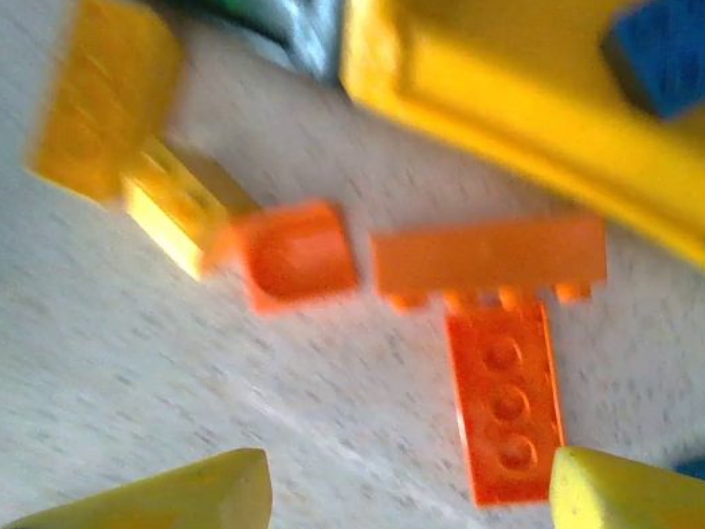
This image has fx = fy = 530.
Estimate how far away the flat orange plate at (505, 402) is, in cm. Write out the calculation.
Actual size ~ 3.1 cm
Opposite edges: (459, 410), (557, 397)
Size in the image = sqrt((557 - 459)**2 + (410 - 397)**2) = 99 px
Distance from the camera = focal length * actual size / size in the image = 530 * 3.1 / 99 = 16.6 cm
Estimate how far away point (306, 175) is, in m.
0.183
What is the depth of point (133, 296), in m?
0.198
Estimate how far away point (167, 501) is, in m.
0.070
